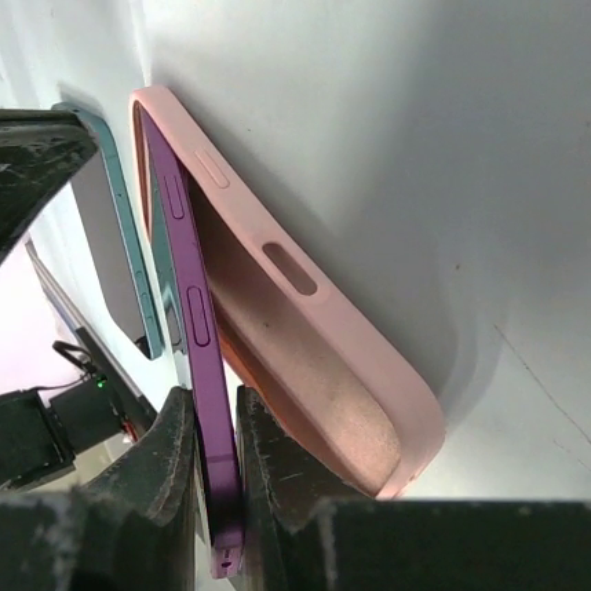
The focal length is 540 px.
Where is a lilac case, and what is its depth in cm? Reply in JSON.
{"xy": [218, 460], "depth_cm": 11.6}
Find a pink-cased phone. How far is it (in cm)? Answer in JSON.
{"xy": [338, 386], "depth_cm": 15.7}
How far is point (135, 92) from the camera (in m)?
0.176
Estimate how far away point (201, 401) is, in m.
0.122
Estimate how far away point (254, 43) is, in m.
0.131
